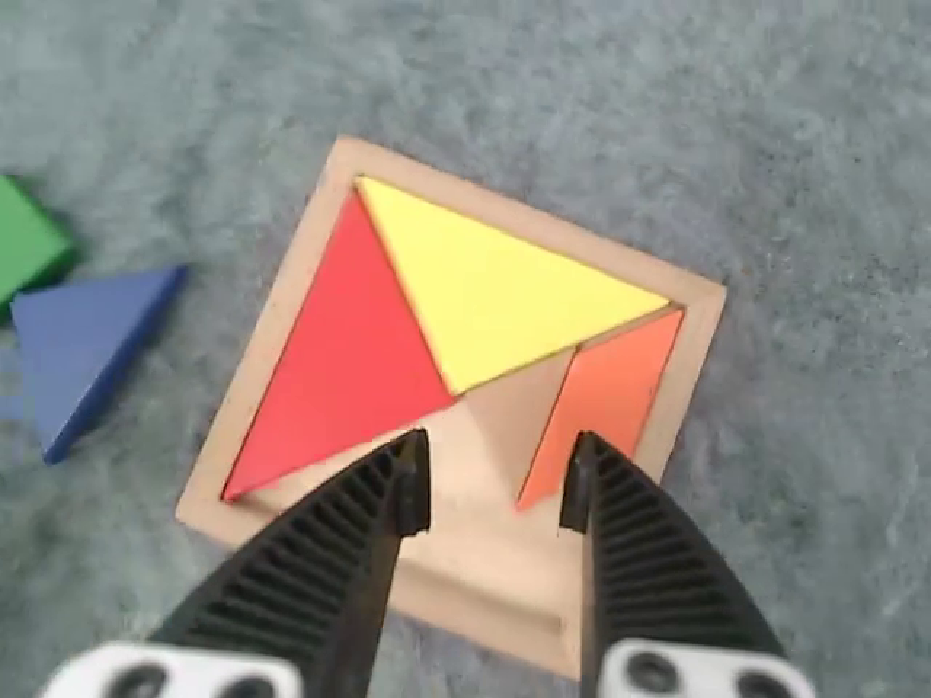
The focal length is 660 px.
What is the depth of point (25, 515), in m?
0.189
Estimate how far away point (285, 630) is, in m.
0.080
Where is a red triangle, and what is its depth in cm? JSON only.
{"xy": [342, 365], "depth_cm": 18.8}
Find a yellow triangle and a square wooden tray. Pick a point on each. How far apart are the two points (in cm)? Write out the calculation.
Yellow triangle: at (488, 284), depth ≈ 19.0 cm
Square wooden tray: at (480, 589), depth ≈ 18.9 cm
Gap across the image ≈ 8.7 cm
Depth gap = 19.0 − 18.9 = 0.1 cm
Distance = √(gap across the image² + depth gap²) = √(8.7² + 0.1²) = 8.7 cm
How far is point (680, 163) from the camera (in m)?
0.205
